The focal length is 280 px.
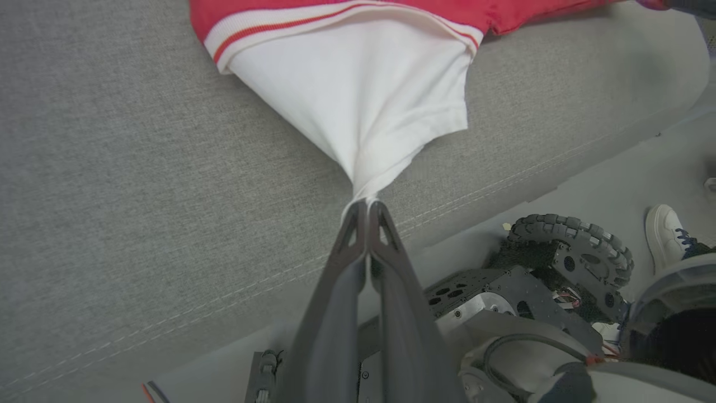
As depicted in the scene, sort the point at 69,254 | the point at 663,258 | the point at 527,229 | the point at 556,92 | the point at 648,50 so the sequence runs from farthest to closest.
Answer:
1. the point at 663,258
2. the point at 527,229
3. the point at 648,50
4. the point at 556,92
5. the point at 69,254

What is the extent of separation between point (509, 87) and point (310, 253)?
197 mm

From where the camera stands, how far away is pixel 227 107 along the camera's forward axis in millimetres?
144

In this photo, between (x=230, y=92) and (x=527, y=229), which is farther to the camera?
(x=527, y=229)

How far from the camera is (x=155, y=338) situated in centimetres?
13.2

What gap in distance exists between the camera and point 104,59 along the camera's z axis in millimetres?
128

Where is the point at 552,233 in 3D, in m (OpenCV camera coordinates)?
(0.343, 0.073, 0.472)

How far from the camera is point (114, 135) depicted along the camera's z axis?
0.126 metres

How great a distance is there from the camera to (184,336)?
13.8cm

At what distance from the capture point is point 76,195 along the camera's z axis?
0.391 feet

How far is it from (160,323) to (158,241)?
0.041m

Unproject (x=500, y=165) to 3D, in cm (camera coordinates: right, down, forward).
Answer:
(11.2, -2.1, 21.3)

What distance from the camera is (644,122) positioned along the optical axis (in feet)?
0.936

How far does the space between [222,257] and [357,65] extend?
0.401ft

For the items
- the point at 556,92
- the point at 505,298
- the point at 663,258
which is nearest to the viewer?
the point at 556,92

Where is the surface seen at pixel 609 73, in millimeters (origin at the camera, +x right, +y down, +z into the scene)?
(256, -120, 266)

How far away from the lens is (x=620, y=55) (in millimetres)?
276

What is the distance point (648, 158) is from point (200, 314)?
1233 millimetres

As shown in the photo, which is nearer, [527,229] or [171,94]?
[171,94]

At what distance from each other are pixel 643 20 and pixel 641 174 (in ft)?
2.430

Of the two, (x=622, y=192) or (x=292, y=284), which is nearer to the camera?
(x=292, y=284)

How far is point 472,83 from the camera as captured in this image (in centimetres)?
20.1

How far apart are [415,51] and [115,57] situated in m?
0.156
